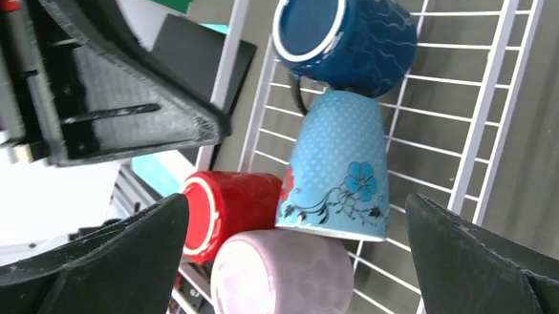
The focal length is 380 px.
In the camera view, does sliding the red cup at (230, 203) away from the dark blue mug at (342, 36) mean moving it right or left?
[A] right
[B] left
[B] left
If a cursor moved straight across the picture from right to left, would it pass the dark blue mug before the red cup at (230, 203)?
[A] yes
[B] no
[A] yes
Turn the image upside down: which of the mauve cup at (281, 284) or the red cup at (230, 203) would now appear higher?
[A] the mauve cup
[B] the red cup
[A] the mauve cup
Which has less clearance from the photo's bottom edge, the mauve cup at (281, 284) or the dark blue mug?
[A] the mauve cup
[B] the dark blue mug
[A] the mauve cup
